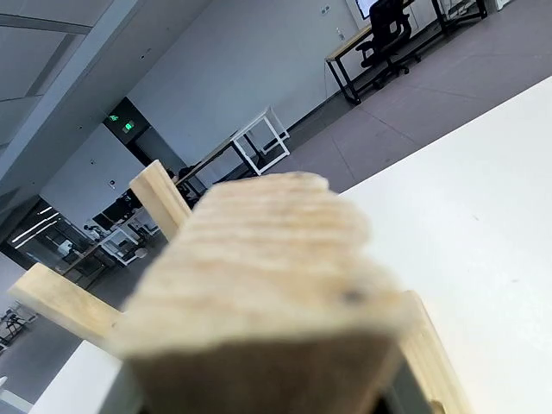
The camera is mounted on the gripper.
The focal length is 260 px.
How far away from the viewer does the point at x=481, y=191 sit? (Unit: centimeters) Answer in JSON.
Answer:
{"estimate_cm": 26.0}
I'd like to know the distance between the point at x=300, y=242 and the point at x=496, y=156. (Unit: centimeters) Answer in JSON.
Answer:
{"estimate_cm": 30.9}
Is the point at x=299, y=193 located more distant from the camera compared to the point at x=300, y=242? Answer in JSON.
Answer:
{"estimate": true}
Give an estimate of the distance between the point at x=311, y=377 and the point at x=481, y=191. (Unit: centimeters) Answer in JSON.
Answer:
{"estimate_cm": 29.3}
What is the depth value of the point at x=496, y=156? (Unit: centimeters) Answer in JSON.
Answer:
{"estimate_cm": 27.6}
Depth estimate for the point at x=311, y=377, please. (Unit: centimeters) Answer in JSON.
Answer:
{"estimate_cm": 5.5}
